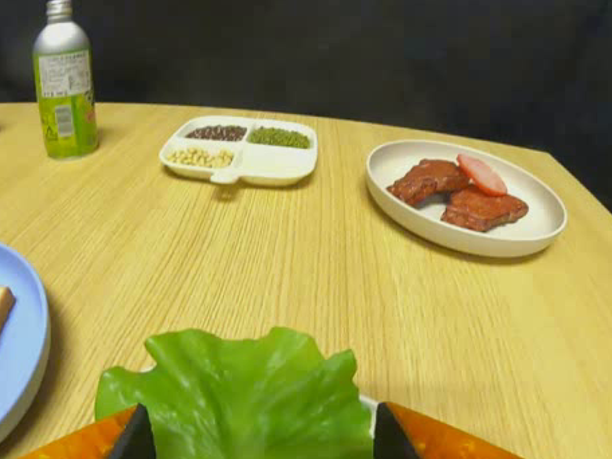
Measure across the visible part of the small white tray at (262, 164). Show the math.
Physical span ≈ 16.0 cm
Edge pixels: (161, 148), (317, 153)
Apparent span = √((317 − 161)² + (153 − 148)²) = 156 px
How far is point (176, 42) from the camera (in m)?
0.619
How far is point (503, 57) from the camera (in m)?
0.526
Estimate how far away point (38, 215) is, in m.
0.343
